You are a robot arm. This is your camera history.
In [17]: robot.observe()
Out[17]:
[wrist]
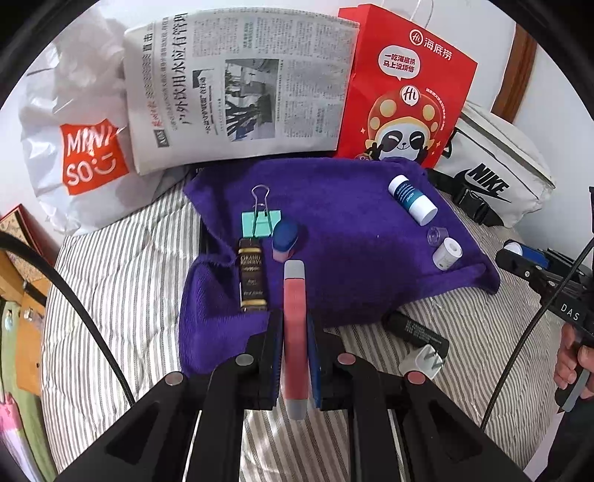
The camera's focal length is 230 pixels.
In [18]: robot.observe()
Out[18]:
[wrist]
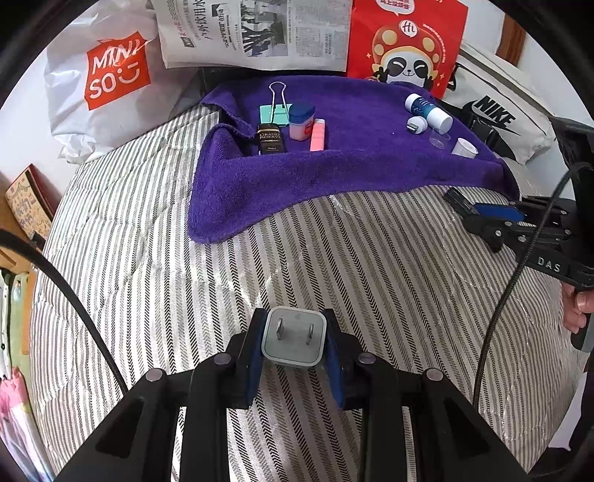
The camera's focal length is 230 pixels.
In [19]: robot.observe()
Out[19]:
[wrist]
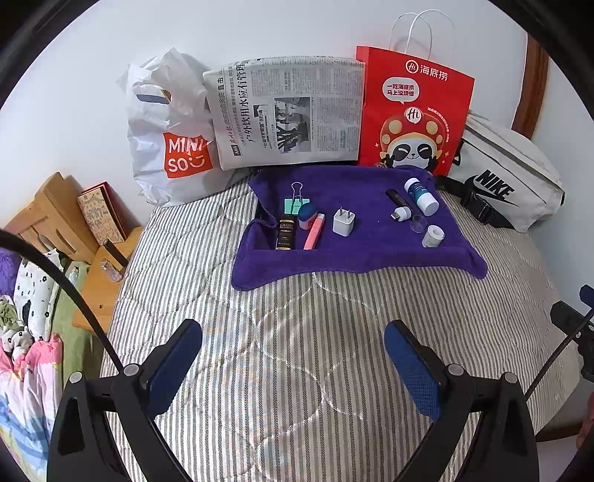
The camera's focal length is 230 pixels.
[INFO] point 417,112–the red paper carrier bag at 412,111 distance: 0.01m
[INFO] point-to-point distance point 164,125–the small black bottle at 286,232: 0.25m
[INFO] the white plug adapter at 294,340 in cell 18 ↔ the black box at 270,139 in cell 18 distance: 0.17m
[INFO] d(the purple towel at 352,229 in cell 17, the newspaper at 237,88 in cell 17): 0.21m
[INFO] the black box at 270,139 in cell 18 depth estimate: 0.19m
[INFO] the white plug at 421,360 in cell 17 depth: 0.16m
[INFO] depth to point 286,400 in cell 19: 0.21m
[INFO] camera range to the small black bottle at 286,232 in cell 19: 0.34m
